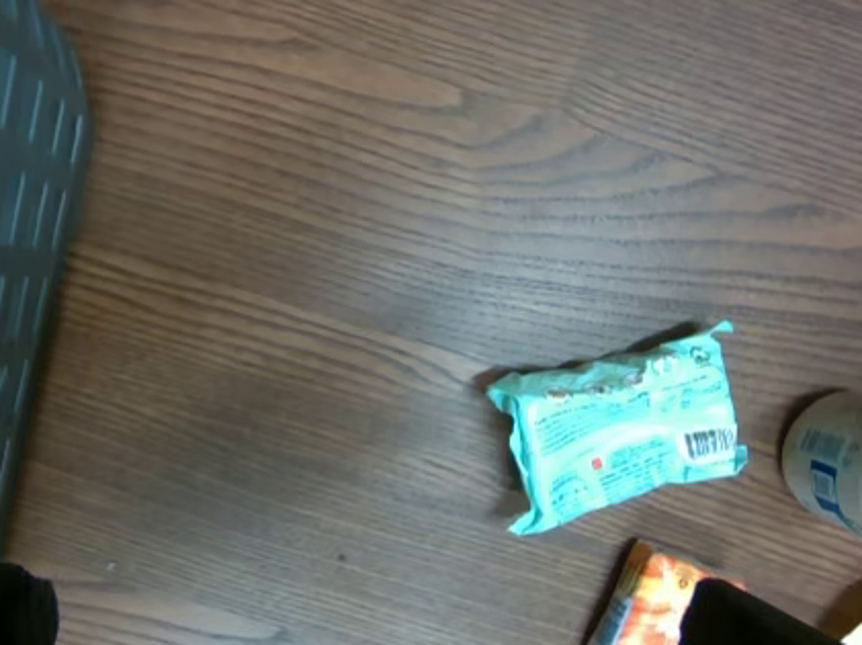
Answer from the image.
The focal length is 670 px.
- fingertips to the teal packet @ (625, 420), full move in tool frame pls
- The gripper should go 12.1 cm to the right, 8.6 cm down and 19.8 cm forward.
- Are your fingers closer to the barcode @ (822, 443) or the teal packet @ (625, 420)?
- Should be the teal packet.
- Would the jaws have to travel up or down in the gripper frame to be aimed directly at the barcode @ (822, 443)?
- In the gripper frame, pointing straight at the barcode @ (822, 443) requires the gripper to move down.
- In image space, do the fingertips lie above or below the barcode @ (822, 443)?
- In the image, the fingertips are below the barcode @ (822, 443).
